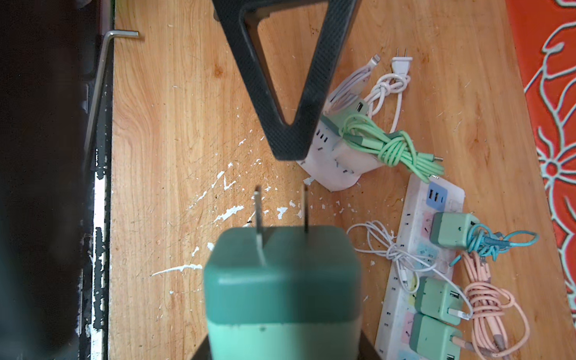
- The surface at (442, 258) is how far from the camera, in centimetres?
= 35.5
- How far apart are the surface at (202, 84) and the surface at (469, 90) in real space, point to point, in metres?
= 0.463
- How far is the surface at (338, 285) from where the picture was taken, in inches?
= 2.4
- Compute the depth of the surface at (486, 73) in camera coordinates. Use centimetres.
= 50.1
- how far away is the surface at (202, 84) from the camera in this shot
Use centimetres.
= 32.4
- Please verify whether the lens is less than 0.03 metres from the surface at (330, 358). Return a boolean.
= False
